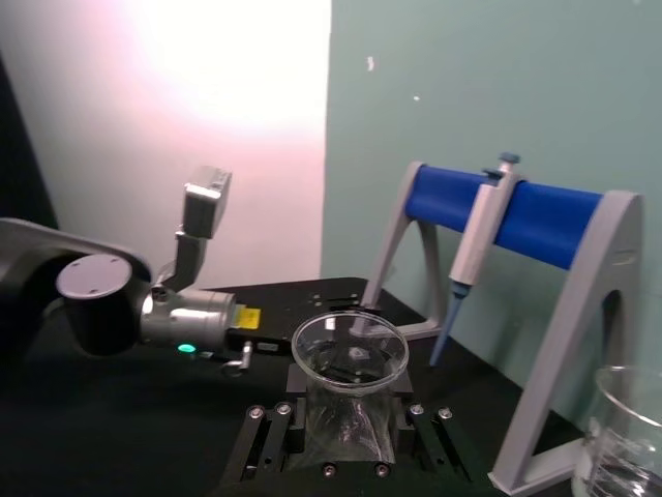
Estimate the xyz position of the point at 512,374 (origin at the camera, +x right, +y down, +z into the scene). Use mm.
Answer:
(246, 168, 541)

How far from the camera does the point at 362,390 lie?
0.476ft

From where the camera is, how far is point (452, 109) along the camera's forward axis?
0.625 meters

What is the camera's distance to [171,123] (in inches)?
37.55

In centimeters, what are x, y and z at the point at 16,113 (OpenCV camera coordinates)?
(-66.0, -28.6, 85.3)

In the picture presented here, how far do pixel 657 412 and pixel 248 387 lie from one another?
0.406m

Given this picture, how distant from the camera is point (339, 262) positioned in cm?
104.8

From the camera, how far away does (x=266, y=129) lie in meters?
1.023

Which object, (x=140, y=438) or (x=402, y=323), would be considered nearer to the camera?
(x=140, y=438)

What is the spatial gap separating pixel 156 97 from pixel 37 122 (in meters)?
0.253

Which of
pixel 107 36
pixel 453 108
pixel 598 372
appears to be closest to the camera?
pixel 598 372

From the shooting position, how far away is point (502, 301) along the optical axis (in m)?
0.556

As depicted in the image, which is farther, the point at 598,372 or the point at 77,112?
the point at 77,112

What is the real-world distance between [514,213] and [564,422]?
25.7cm

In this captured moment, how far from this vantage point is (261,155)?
3.403ft

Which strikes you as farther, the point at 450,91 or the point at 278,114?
the point at 278,114

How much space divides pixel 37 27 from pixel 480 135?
89.5cm

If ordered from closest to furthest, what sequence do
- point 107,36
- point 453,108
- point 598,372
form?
point 598,372 < point 453,108 < point 107,36

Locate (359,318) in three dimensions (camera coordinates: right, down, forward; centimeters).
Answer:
(1.3, 2.9, 17.2)

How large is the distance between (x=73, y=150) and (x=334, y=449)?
0.997 meters

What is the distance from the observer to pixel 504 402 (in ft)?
1.624

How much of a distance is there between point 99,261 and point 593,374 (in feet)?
1.679

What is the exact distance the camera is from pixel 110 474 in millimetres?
358
